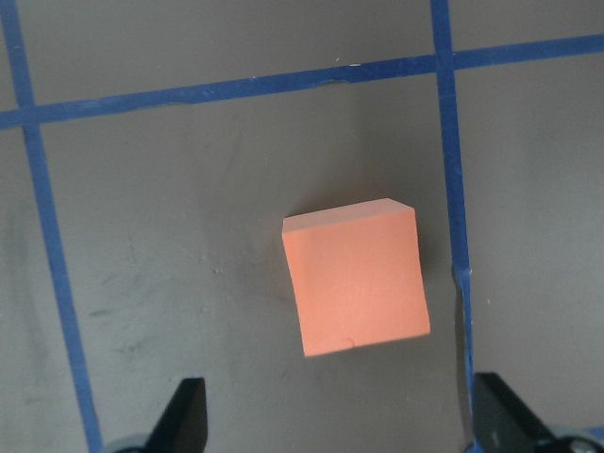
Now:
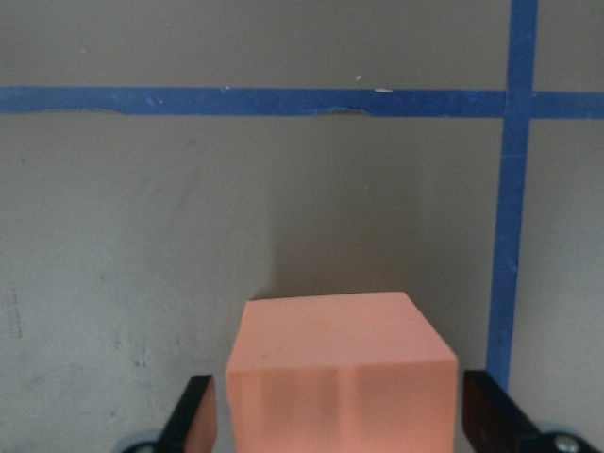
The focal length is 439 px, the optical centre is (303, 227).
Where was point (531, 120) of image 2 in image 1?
[455, 71]
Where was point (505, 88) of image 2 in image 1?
[434, 52]
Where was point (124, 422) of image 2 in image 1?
[210, 315]
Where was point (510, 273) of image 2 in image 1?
[457, 176]
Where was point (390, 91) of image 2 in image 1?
[359, 64]
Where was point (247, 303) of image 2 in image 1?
[284, 219]
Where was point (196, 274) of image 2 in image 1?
[248, 204]
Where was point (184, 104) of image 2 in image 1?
[227, 92]
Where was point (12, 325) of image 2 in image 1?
[129, 256]
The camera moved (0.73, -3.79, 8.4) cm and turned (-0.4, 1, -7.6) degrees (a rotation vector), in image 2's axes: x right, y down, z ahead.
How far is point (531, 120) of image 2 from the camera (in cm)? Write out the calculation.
Match in image 1: (455, 71)
Lens distortion: small
Corrected for the turn = (455, 71) rotated by (0.4, -1, 7.6) degrees = (466, 89)
Parallax in x = 466 - 531 = -65 px
Pixels from centre = 466 - 303 = 163 px
Depth = (focal length * move right - pixels from centre * move ahead) / parallax = (439 * 0.73 - 163 * 8.4) / (-65) = (320.47 - 1369.2) / (-65) = -1048.73 / (-65) = 16.1 cm
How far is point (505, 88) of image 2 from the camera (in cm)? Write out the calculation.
Match in image 1: (434, 52)
Lens distortion: small
Corrected for the turn = (434, 52) rotated by (0.4, -1, 7.6) degrees = (448, 68)
Parallax in x = 448 - 505 = -57 px
Pixels from centre = 448 - 303 = 145 px
Depth = (focal length * move right - pixels from centre * move ahead) / parallax = (439 * 0.73 - 145 * 8.4) / (-57) = (320.47 - 1218) / (-57) = -897.53 / (-57) = 15.7 cm
